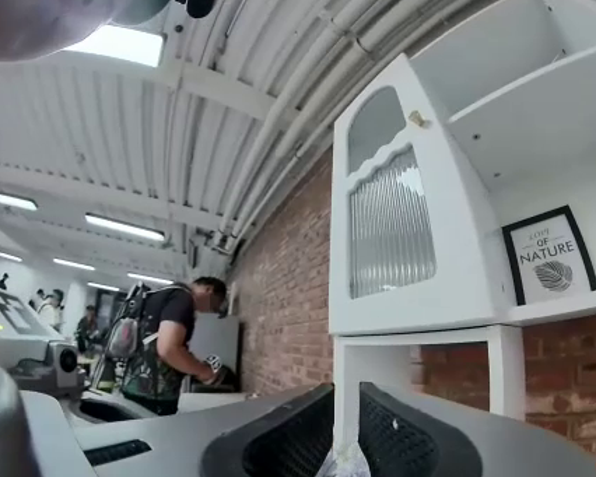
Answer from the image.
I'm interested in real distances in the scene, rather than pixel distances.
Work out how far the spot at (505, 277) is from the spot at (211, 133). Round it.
89 in
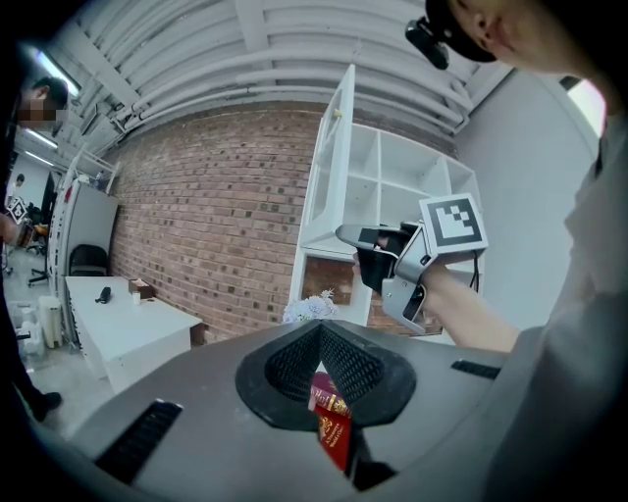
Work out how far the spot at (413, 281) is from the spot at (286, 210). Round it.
32 in
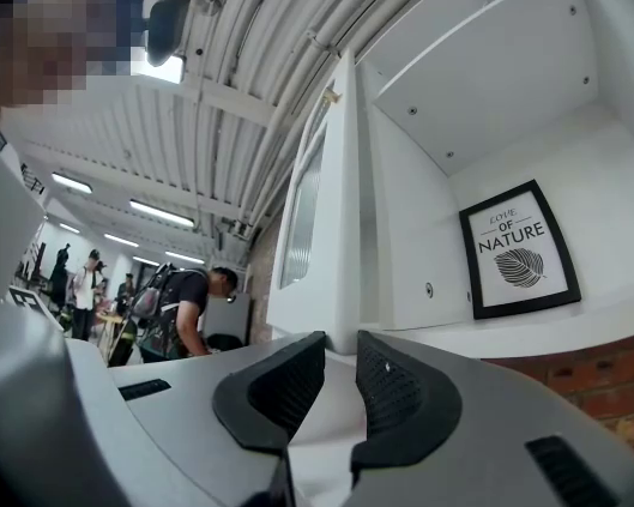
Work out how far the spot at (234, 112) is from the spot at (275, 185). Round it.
31 in
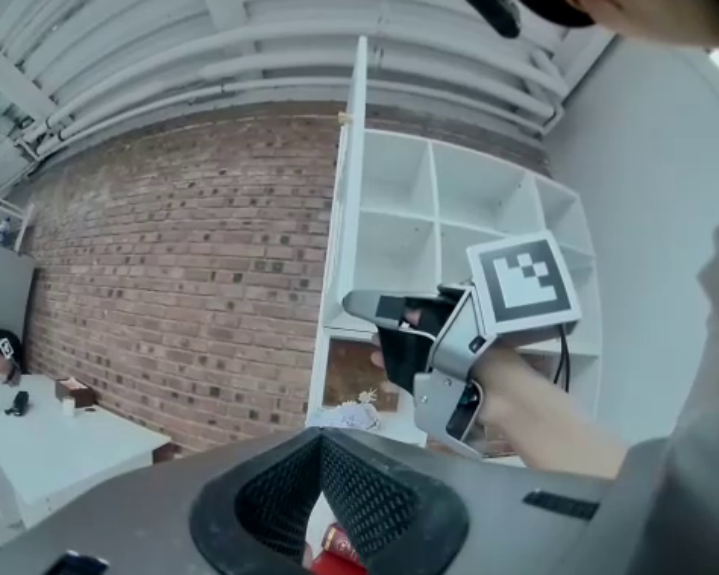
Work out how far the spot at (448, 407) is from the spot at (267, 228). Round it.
37 in
